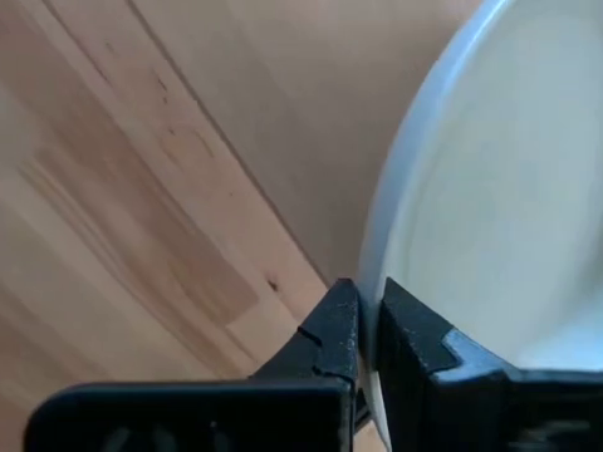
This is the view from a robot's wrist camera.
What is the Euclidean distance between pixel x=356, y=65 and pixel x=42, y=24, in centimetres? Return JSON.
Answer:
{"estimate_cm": 19.1}
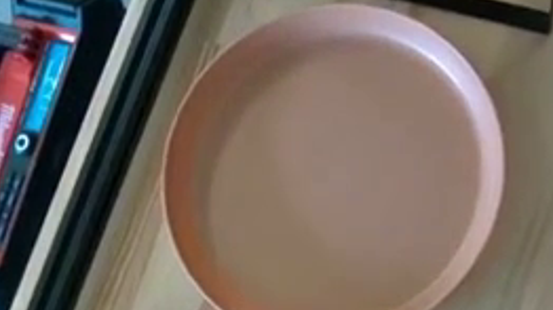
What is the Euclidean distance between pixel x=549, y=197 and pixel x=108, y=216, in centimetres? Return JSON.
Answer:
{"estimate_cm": 25.4}
